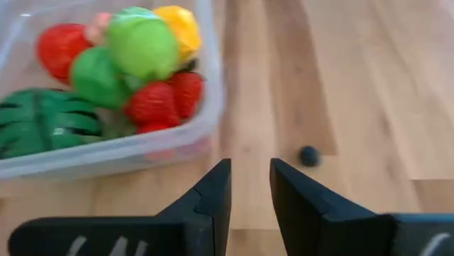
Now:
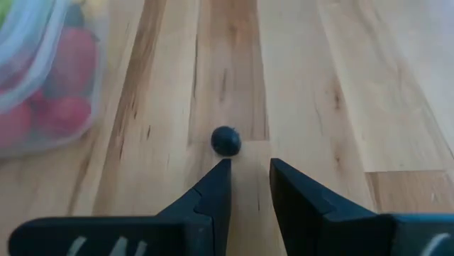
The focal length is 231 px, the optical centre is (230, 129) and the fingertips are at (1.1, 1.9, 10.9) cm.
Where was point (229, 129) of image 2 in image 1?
[311, 148]
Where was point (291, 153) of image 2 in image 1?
[354, 165]
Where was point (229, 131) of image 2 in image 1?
[311, 149]
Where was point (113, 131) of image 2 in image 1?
[219, 149]
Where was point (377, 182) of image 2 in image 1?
[421, 188]
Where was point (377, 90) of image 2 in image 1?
[417, 118]
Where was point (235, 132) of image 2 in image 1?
[316, 150]
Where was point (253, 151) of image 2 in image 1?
[326, 163]
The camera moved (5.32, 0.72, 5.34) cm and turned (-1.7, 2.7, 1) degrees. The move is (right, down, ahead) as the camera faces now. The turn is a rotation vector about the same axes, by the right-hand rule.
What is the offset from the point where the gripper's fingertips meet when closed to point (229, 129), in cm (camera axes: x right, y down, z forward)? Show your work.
Same point in image 1: (311, 148)
Lens distortion: small
With the camera's turn undone = (311, 148) rotated by (1.7, -2.7, -1) degrees = (299, 140)
Parallax in x = 299 − 229 = 70 px
Pixels from centre = 299 − 230 = 69 px
Depth = (focal length × move right − pixels from centre × move ahead) / parallax = (231 × 5.32 − 69 × 5.34) / 70 = (1228.92 − 368.46) / 70 = 860.46 / 70 = 12.3 cm
Right of the camera = (x − centre x) × depth / focal length = (229 − 230) × 12.3 / 231 = -0.1 cm
Down from the camera = (y − centre y) × depth / focal length = (129 − 129) × 12.3 / 231 = 0.0 cm
Offset = (right, down, depth) − fingertips = (-0.1, 0.0, 12.3) − (1.1, 1.9, 10.9) = (-1.2, -1.9, 1.4) cm
Would the fingertips close on that exact spot? no
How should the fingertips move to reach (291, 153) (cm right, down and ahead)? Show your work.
Same point in image 1: (354, 165)
Lens distortion: small
With the camera's turn undone = (354, 165) rotated by (1.7, -2.7, -1) degrees = (340, 155)
Parallax in x = 340 − 291 = 49 px
Pixels from centre = 340 − 230 = 110 px
Depth = (focal length × move right − pixels from centre × move ahead) / parallax = (231 × 5.32 − 110 × 5.34) / 49 = (1228.92 − 587.4) / 49 = 641.52 / 49 = 13.1 cm
Right of the camera = (x − centre x) × depth / focal length = (291 − 230) × 13.1 / 231 = 3.5 cm
Down from the camera = (y − centre y) × depth / focal length = (153 − 129) × 13.1 / 231 = 1.4 cm
Offset = (right, down, depth) − fingertips = (3.5, 1.4, 13.1) − (1.1, 1.9, 10.9) = (2.4, -0.5, 2.2) cm
Would the fingertips close on that exact spot? no
